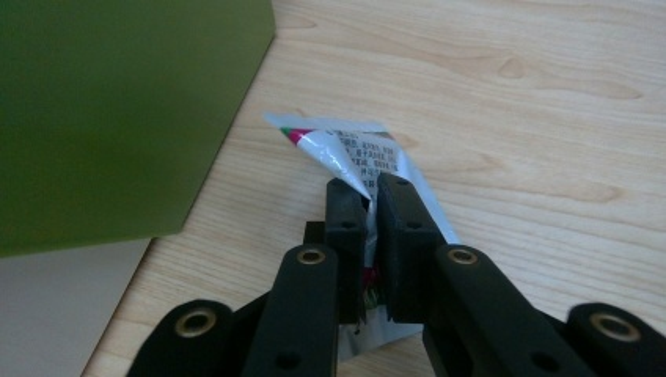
the point at <393, 76> depth ... 0.167 metres
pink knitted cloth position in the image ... not in the image
distance from camera to the point at <417, 234> ... 0.077 metres
silver packet position in the image ... <357, 154>
